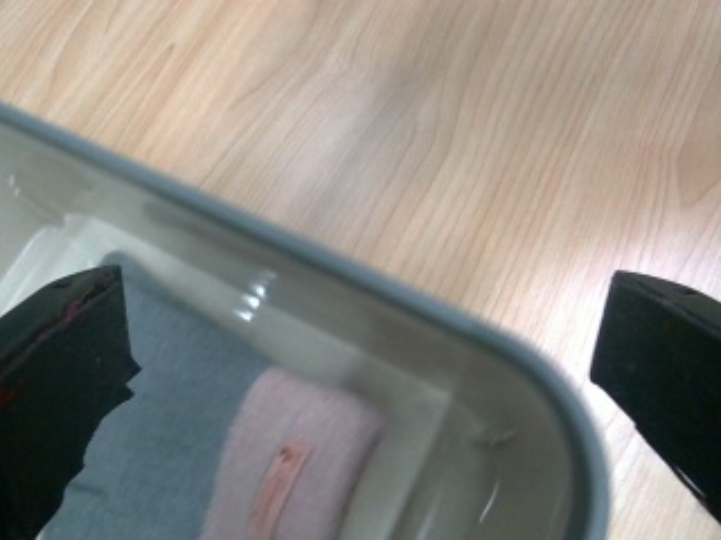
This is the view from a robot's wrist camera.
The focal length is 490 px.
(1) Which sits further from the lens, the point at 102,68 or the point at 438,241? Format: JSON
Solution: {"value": "point at 102,68"}
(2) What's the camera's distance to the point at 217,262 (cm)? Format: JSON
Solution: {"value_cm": 21.1}
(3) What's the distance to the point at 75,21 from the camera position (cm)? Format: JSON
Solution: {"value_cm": 29.3}
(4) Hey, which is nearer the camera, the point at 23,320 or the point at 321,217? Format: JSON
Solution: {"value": "point at 23,320"}
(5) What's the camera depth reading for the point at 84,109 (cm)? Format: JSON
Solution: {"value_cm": 27.1}
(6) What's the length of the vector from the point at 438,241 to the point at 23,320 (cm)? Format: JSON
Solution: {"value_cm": 19.1}
